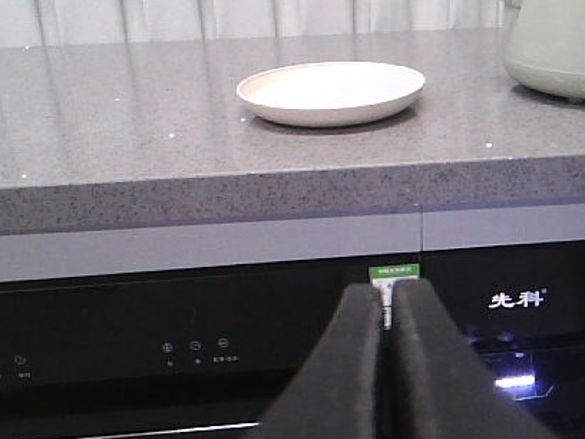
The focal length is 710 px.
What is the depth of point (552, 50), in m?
0.703
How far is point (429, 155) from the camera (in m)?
0.608
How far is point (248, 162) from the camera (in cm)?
60.4
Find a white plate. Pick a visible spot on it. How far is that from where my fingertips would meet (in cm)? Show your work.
Where the fingertips would meet: at (385, 328), depth ~ 12.0 cm
White plate: at (329, 93), depth ~ 78.4 cm
Ahead = object depth - fingertip depth = 78.4 - 12.0 = 66.4 cm
Right of the fingertips ~ -6.0 cm
Down from the fingertips ~ -9.3 cm
Distance = sqrt(ahead**2 + right**2 + down**2) = sqrt(66.4**2 + (-6.0)**2 + (-9.3)**2) = 67.3 cm
